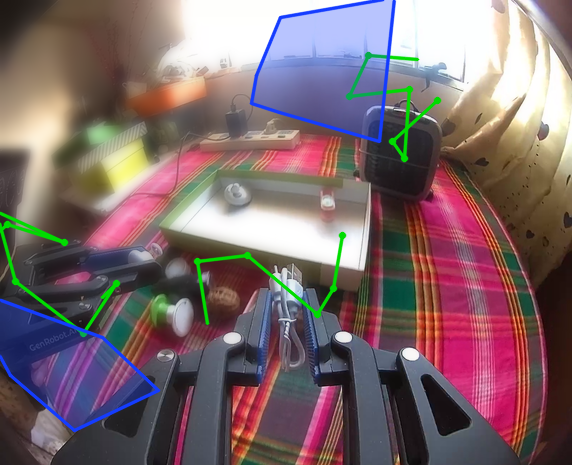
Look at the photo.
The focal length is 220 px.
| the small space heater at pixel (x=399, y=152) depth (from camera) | 25 cm |
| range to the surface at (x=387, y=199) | 30 cm |
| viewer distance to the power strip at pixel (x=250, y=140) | 47 cm |
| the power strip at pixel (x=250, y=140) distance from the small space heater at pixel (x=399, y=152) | 34 cm |
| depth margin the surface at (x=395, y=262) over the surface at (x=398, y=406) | 17 cm |
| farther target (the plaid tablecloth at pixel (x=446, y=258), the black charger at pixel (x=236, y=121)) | the black charger |
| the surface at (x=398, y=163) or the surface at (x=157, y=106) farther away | the surface at (x=157, y=106) |
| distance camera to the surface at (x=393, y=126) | 23 cm |
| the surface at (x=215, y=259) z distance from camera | 24 cm |
